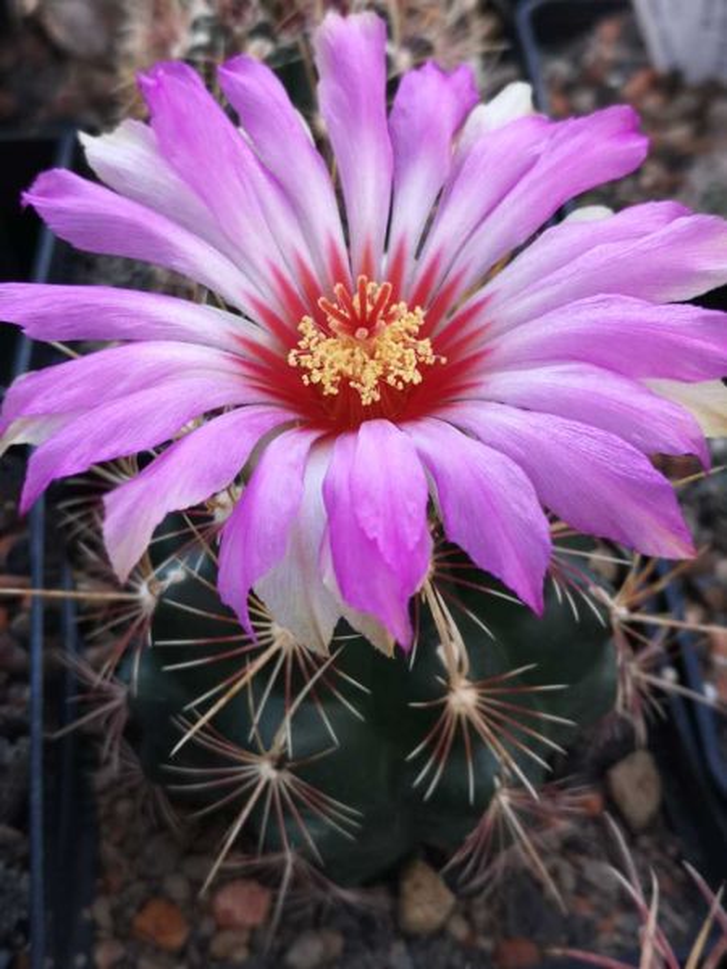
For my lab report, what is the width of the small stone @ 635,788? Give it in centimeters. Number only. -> 0.6
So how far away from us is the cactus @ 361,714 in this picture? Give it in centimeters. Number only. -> 18.8
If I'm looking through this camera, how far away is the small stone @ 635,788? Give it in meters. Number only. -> 0.229
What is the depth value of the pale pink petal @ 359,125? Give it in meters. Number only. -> 0.188
